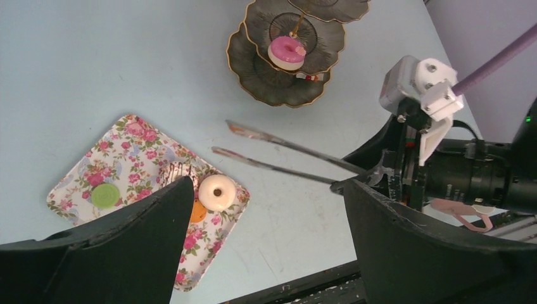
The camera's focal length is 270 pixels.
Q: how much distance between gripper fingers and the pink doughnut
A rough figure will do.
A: about 15 inches
